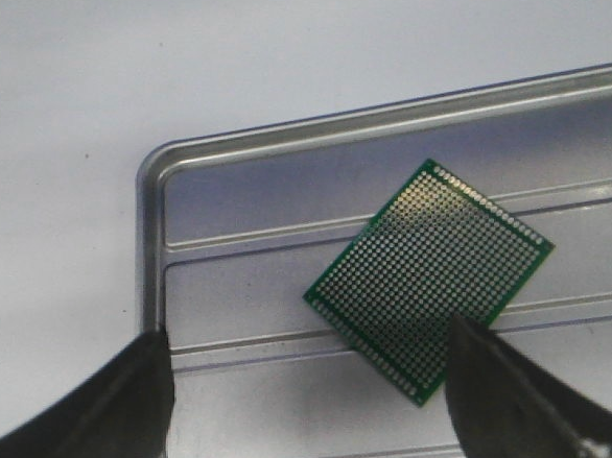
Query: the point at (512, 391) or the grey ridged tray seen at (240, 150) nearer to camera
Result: the point at (512, 391)
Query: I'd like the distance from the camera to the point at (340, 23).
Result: 256 mm
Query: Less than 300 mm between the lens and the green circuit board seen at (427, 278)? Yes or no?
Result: yes
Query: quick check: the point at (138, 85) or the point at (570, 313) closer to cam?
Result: the point at (570, 313)
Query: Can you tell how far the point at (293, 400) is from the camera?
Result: 196 mm
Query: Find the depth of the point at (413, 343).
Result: 197 mm
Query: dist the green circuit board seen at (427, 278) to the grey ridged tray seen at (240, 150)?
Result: 100 mm
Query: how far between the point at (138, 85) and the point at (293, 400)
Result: 172 mm
